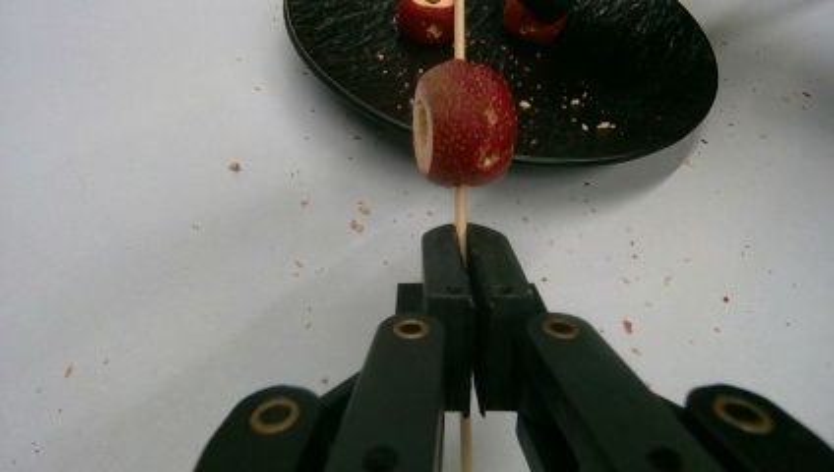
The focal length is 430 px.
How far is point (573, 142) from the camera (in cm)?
16.5
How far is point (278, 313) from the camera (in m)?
0.135
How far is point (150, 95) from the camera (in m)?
0.183
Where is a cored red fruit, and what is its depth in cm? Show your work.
Position in the image: (465, 103)
Edge pixels: (465, 61), (465, 183)
Apparent span = 183 - 61 = 122 px
Physical span ~ 2.3 cm
Depth = focal length * physical span / apparent span = 430 * 2.3 / 122 = 8.1 cm
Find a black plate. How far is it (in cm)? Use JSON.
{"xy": [618, 85], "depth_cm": 20.2}
